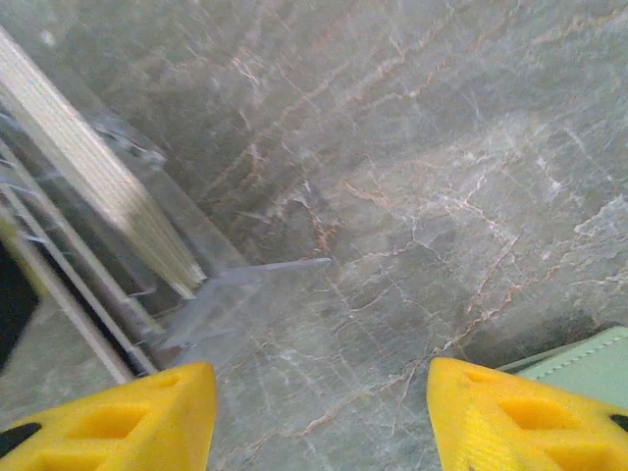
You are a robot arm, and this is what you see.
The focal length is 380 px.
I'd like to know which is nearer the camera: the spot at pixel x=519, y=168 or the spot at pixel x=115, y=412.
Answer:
spot at pixel x=115, y=412
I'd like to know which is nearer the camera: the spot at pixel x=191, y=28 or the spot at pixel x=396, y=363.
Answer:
spot at pixel x=396, y=363
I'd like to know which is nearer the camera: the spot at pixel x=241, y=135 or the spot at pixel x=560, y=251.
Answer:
spot at pixel x=560, y=251
